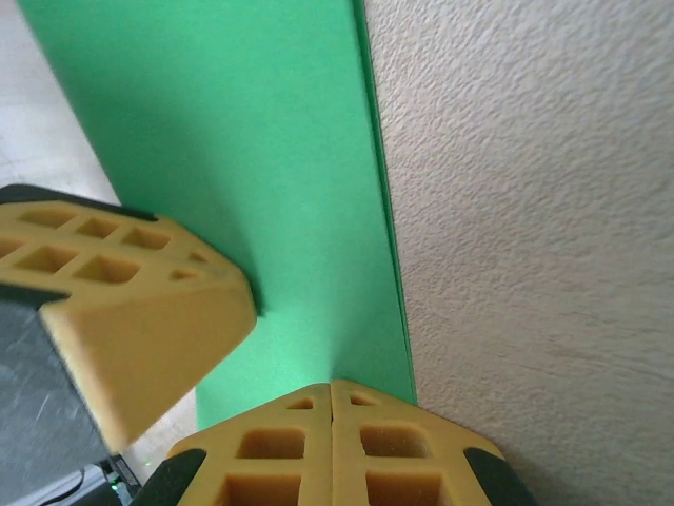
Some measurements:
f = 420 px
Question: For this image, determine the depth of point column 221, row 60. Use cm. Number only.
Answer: 7.7

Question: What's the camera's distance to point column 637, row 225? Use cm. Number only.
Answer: 4.2

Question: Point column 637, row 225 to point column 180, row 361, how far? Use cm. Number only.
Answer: 8.3

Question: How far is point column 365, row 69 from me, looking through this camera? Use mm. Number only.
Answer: 58

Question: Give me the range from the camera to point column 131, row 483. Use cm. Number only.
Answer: 41.3

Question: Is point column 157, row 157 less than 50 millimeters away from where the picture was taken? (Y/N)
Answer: N

